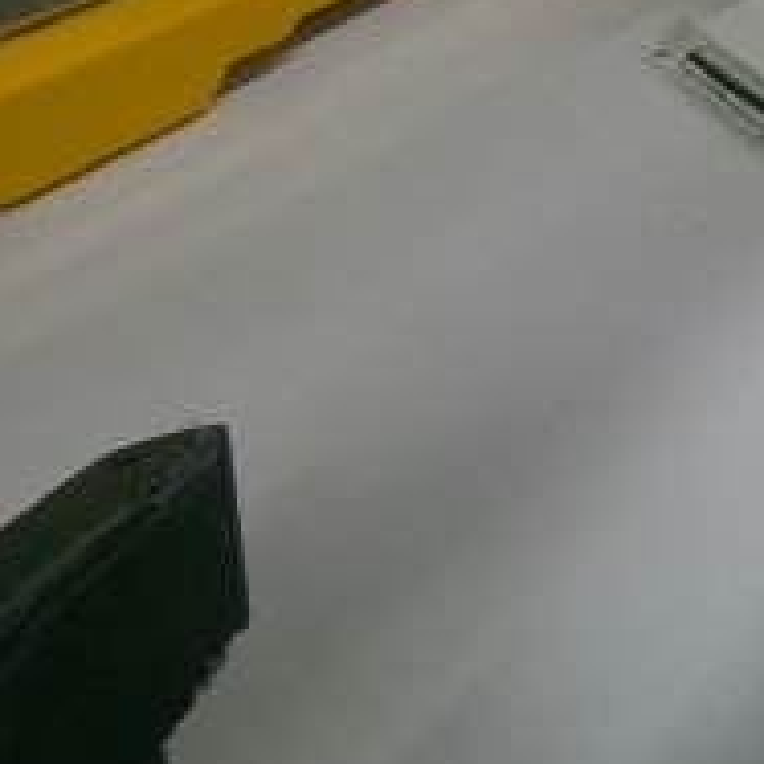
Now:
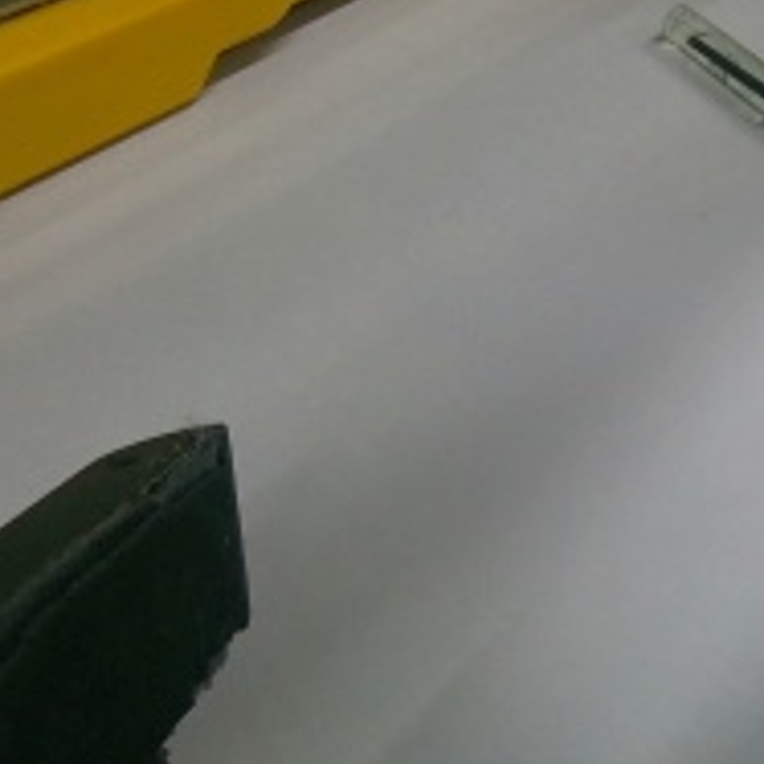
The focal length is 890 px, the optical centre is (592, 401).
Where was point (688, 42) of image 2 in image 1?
[688, 58]
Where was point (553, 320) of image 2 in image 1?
[555, 328]
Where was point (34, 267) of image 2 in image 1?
[48, 274]
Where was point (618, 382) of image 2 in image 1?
[619, 389]
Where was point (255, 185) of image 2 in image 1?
[264, 195]
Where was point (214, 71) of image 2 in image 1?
[223, 83]
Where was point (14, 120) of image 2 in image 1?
[29, 130]
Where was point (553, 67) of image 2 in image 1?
[556, 80]
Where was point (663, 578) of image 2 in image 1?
[662, 580]
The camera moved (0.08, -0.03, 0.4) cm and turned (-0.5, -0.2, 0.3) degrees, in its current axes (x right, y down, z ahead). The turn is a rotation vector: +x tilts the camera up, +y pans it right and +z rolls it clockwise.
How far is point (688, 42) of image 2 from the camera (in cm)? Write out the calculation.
In image 1: (688, 58)
Lens distortion: small
With the camera's turn undone = (688, 58) rotated by (0.5, 0.2, -0.3) degrees = (690, 48)
Parallax in y = 48 - 42 = 6 px, too small to triangulate
Depth ~ 22.3 cm
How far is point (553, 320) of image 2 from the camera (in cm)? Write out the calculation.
In image 1: (555, 328)
Lens distortion: small
With the camera's turn undone = (555, 328) rotated by (0.5, 0.2, -0.3) degrees = (558, 320)
Parallax in x = 558 - 553 = 5 px, too small to triangulate
Depth ~ 17.3 cm
